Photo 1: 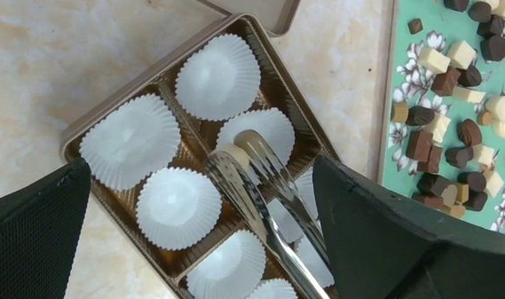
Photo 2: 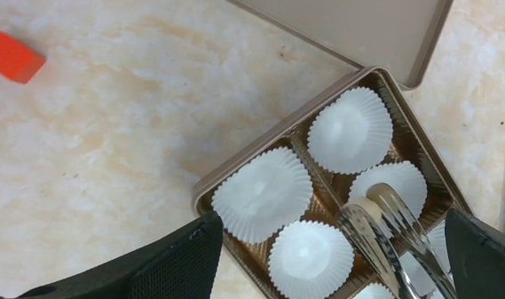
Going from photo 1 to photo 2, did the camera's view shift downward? no
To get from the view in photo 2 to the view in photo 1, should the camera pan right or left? right
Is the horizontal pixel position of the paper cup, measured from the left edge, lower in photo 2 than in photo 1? no
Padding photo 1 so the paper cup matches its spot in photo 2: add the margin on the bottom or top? top
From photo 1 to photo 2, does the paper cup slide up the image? no
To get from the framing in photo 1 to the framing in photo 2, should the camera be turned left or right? left
